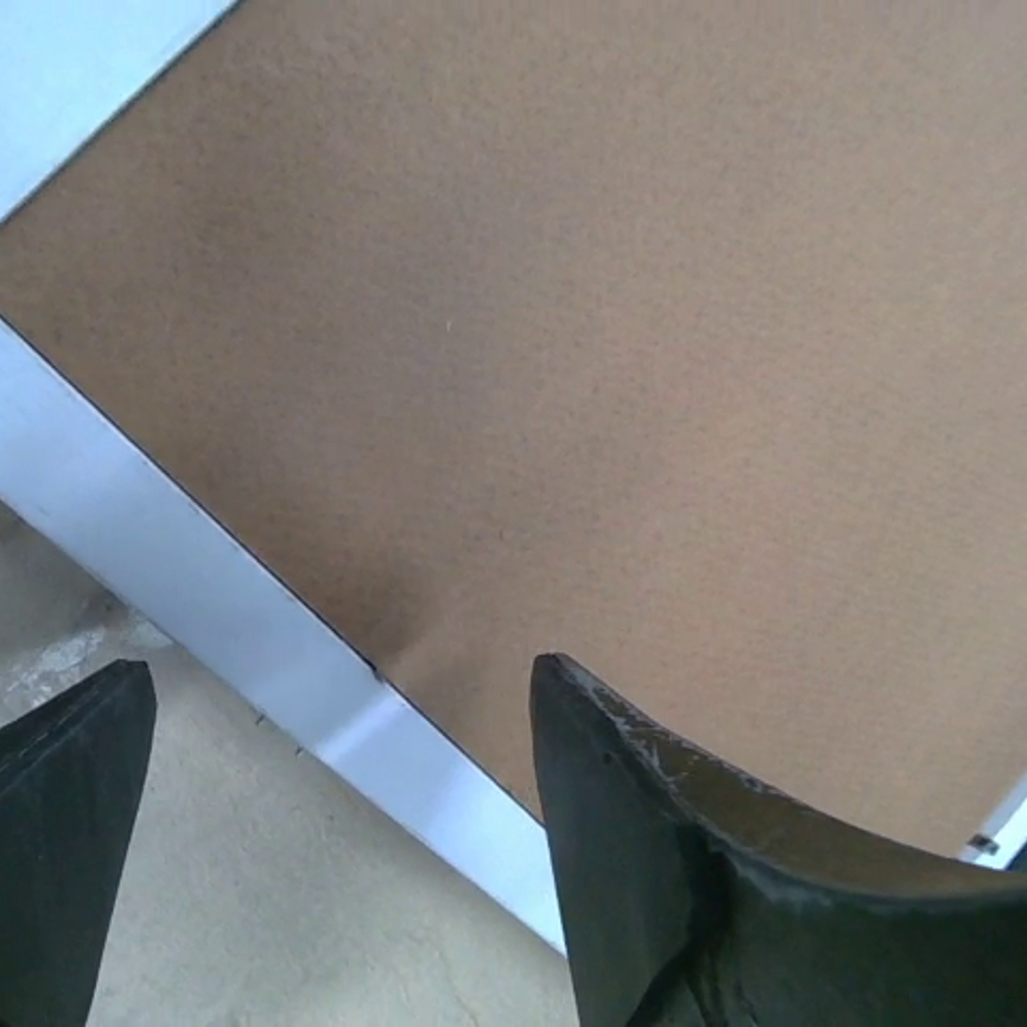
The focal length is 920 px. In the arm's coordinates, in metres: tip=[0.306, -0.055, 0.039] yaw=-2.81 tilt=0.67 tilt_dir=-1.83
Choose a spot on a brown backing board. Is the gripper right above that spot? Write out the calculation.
Brown backing board: pixel (687, 341)
Going straight down, the gripper lands at: (323, 657)
Offset right in the picture ≈ 0.077 m
Offset up in the picture ≈ 0.050 m
Picture right, in the arm's axes = (cos(yaw), sin(yaw)) = (cos(-2.81), sin(-2.81)) = (-0.946, -0.326)
Picture up, in the arm's axes = (-sin(yaw), cos(yaw)) = (0.326, -0.946)
Move = offset right × picture right + offset up × picture up = 0.077 × (-0.946, -0.326) + 0.050 × (0.326, -0.946) = (-0.057, -0.072) m
Target = tip + move = (0.306, -0.055) + (-0.057, -0.072) = (0.249, -0.127) m
Distance to move = √((-0.057)² + (-0.072)²) = 0.092 m
Lined up (within 0.02 m)? 0.092 ≥ 0.02, so no
